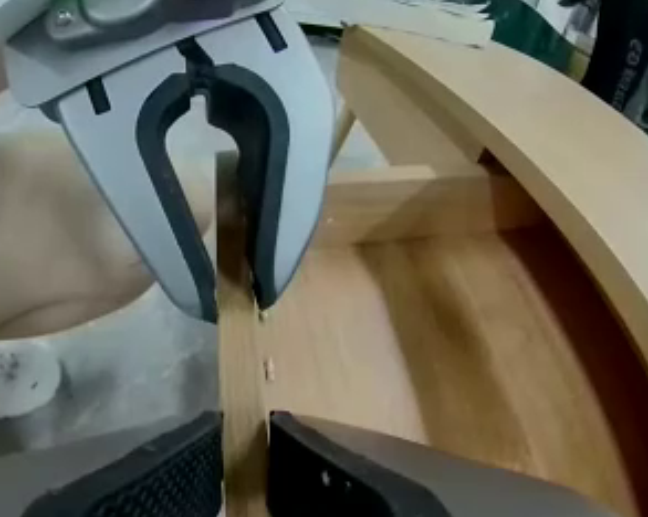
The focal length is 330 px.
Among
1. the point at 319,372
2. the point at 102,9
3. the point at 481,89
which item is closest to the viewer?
the point at 102,9

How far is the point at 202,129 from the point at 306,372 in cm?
100.9

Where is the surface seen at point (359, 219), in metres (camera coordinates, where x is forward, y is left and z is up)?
(0.228, -0.024, 0.026)

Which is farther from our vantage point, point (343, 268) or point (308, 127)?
point (343, 268)

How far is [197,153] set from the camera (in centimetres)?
90.3

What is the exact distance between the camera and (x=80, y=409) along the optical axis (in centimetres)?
41.7

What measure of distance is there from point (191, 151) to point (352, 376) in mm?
908

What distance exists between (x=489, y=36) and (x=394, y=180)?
0.46 m

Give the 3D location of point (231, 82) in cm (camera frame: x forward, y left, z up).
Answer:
(11.7, 3.4, 6.9)

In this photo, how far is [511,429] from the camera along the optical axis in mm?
174

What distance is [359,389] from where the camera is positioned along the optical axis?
0.18m

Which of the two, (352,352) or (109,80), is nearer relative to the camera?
(109,80)

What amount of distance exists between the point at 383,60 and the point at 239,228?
30.8 cm

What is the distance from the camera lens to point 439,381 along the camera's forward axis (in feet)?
0.62

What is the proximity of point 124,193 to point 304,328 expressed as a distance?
5.04 inches

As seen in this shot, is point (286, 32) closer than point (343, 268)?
Yes

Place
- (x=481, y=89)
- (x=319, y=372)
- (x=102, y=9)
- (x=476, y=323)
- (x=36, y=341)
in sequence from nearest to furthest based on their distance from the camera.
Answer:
(x=102, y=9), (x=319, y=372), (x=476, y=323), (x=481, y=89), (x=36, y=341)

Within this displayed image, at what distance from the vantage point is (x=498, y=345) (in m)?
0.21

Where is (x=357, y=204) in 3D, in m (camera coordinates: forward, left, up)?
(0.218, -0.022, 0.035)

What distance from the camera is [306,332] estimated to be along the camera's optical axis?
0.20 metres

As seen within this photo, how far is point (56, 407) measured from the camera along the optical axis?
1.323ft

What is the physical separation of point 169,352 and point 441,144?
51.1cm

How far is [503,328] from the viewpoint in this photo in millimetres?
218
